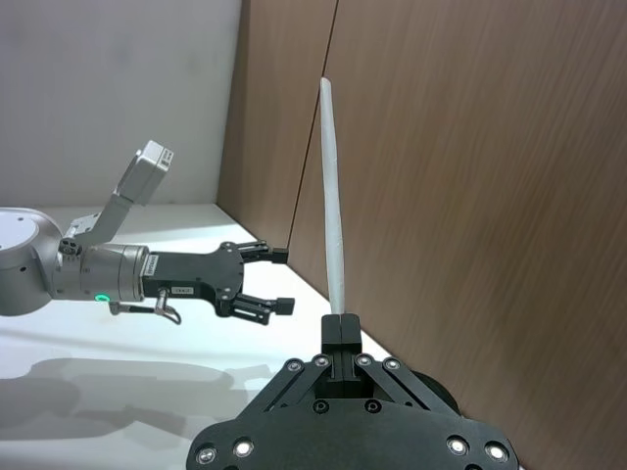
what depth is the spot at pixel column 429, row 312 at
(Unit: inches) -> About 21.7 in
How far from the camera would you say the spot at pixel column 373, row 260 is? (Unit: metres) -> About 0.630 m
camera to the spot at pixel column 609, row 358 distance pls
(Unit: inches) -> About 15.0 in
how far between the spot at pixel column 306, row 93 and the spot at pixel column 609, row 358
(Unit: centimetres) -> About 61.1 cm
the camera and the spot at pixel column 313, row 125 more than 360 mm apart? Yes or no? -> Yes
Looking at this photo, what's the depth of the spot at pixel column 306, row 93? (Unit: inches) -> About 28.7 in
